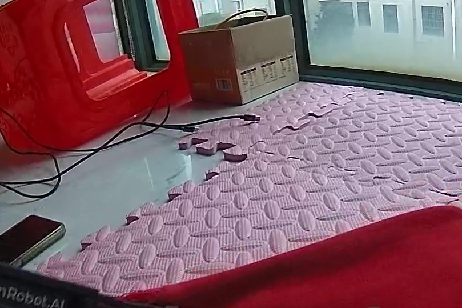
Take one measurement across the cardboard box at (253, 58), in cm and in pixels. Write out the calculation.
Physical span ≈ 21.5 cm
Edge pixels: (186, 71), (294, 51)
Span in the image = √((294 - 186)² + (71 - 51)²) = 110 px
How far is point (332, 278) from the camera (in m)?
0.21
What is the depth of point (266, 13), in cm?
81.9
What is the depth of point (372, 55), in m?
0.76
